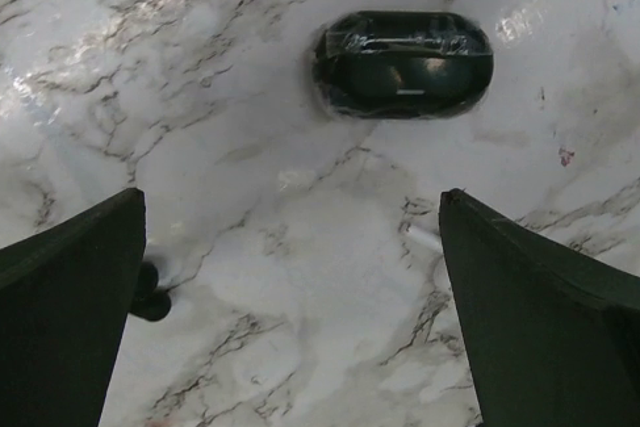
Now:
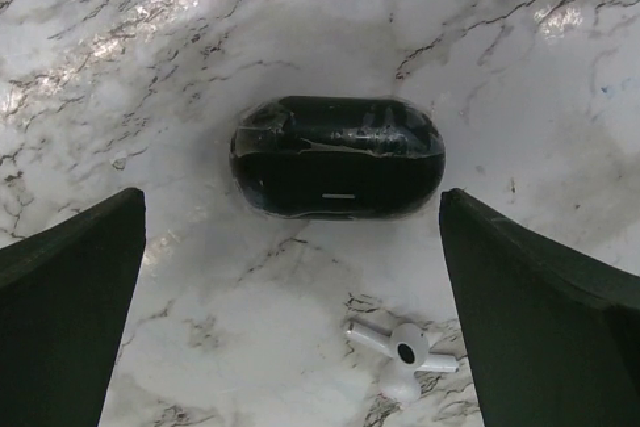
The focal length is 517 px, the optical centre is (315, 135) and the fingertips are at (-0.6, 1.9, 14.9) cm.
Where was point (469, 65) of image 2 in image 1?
out of view
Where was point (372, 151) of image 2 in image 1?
[439, 50]
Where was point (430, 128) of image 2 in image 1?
[482, 33]
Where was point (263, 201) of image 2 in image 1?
[346, 98]
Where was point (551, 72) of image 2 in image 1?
out of view
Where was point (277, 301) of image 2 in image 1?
[343, 207]
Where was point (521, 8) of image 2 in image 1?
out of view
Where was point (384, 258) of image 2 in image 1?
[437, 162]
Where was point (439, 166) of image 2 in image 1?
[490, 66]
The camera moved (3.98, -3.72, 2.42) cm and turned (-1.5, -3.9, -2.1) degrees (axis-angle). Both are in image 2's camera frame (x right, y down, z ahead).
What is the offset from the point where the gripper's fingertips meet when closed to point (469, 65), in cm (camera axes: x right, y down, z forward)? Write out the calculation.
Same point in image 1: out of view, so can't triangulate
Estimated depth ≈ 17.0 cm
Right of the camera = (x − centre x) × depth ÷ focal length = (469 − 315) × 17.0 ÷ 517 = 5.1 cm
Down from the camera = (y − centre y) × depth ÷ focal length = (65 − 135) × 17.0 ÷ 517 = -2.3 cm
From the fingertips = (right, down, depth) − fingertips = (5.1, -2.3, 17.0) − (-0.6, 1.9, 14.9) = (5.7, -4.2, 2.1) cm
Between the fingers? no
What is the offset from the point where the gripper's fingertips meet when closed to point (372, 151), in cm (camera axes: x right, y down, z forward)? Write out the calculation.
Same point in image 1: (439, 50)
Lens distortion: small
Without the rotation = (439, 50) rotated by (1.5, 3.9, 2.1) degrees = (481, 40)
Disparity in y = 40 − 151 = -111 px
Pixels from centre = 40 − 135 = -95 px
Depth = (focal length × move down − pixels from centre × move ahead) ÷ disparity = (517 × (-3.72) − (-95) × 2.42) ÷ (-111) = (-1923.24 − (-229.9)) ÷ (-111) = -1693.34 ÷ (-111) = 15.3 cm
Right of the camera = (x − centre x) × depth ÷ focal length = (372 − 315) × 15.3 ÷ 517 = 1.7 cm
Down from the camera = (y − centre y) × depth ÷ focal length = (151 − 135) × 15.3 ÷ 517 = 0.5 cm
From the fingertips = (right, down, depth) − fingertips = (1.7, 0.5, 15.3) − (-0.6, 1.9, 14.9) = (2.3, -1.4, 0.4) cm
Between the fingers? maybe
